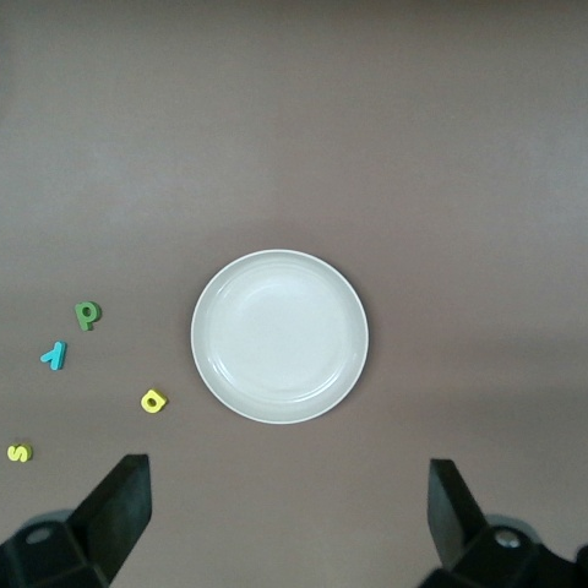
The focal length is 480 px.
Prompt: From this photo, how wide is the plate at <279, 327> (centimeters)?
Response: 19.7 centimeters.

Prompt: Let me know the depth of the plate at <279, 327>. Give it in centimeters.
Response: 54.8 centimeters.

